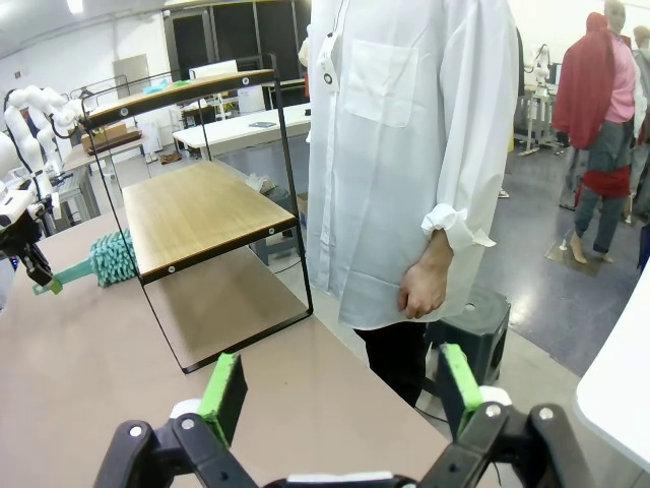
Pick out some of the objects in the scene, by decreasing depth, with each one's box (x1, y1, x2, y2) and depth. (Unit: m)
1. dark plastic stool: [250, 186, 298, 265]; 2.304 m
2. cardboard box: [81, 122, 127, 155]; 2.134 m
3. white table: [62, 134, 146, 171]; 2.020 m
4. white table: [173, 104, 311, 160]; 1.793 m
5. clothed mannequin: [554, 0, 647, 263]; 1.427 m
6. dark plastic stool: [424, 286, 511, 394]; 1.048 m
7. clothed mannequin: [307, 0, 518, 406]; 0.497 m
8. white table: [0, 215, 448, 488]; 0.478 m

